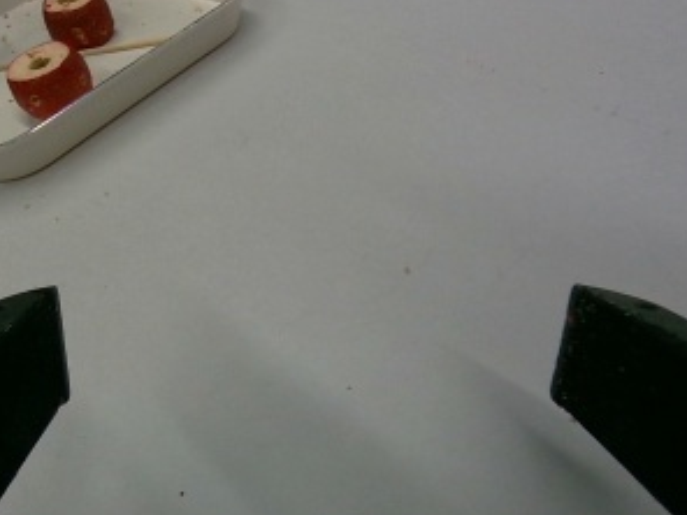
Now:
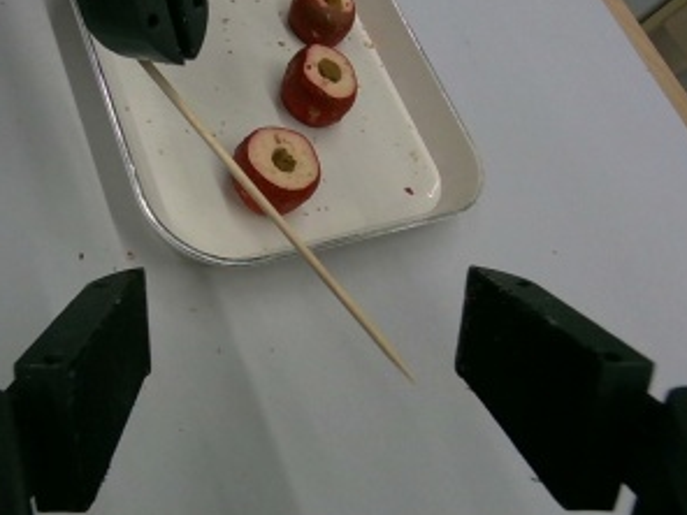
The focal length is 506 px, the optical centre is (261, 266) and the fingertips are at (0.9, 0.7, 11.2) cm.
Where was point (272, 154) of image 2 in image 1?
[29, 65]
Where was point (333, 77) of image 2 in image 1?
out of view
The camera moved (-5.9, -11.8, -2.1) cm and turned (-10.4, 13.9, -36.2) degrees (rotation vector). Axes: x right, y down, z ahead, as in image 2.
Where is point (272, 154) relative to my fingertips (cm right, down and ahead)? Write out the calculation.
Match in image 1: (29, 65)
Lens distortion: small
Corrected for the turn = (29, 65) rotated by (10.4, -13.9, 36.2) degrees = (78, -253)
Shift in y = -253 - 154 = -407 px
Pixels from centre = -253 - 266 = -519 px
Depth = (focal length · move down - pixels from centre · move ahead) / shift = (506 · (-11.8) - (-519) · (-2.1)) / (-407) = (-5970.8 - 1089.9) / (-407) = -7060.7 / (-407) = 17.3 cm
Right of the camera = (x - centre x) · depth / focal length = (272 - 261) · 17.3 / 506 = 0.4 cm
Down from the camera = (y - centre y) · depth / focal length = (154 - 266) · 17.3 / 506 = -3.8 cm
Offset = (right, down, depth) - fingertips = (0.4, -3.8, 17.3) - (0.9, 0.7, 11.2) = (-0.5, -4.5, 6.1) cm
Between the fingers? no
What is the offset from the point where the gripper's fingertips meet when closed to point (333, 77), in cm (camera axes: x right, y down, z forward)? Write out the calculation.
Match in image 1: out of view, so can't triangulate
Depth ≈ 20.4 cm
Right of the camera = (x - centre x) · depth / focal length = (333 - 261) · 20.4 / 506 = 2.9 cm
Down from the camera = (y - centre y) · depth / focal length = (77 - 266) · 20.4 / 506 = -7.6 cm
Offset = (right, down, depth) - fingertips = (2.9, -7.6, 20.4) - (0.9, 0.7, 11.2) = (2.0, -8.3, 9.2) cm
Between the fingers? no
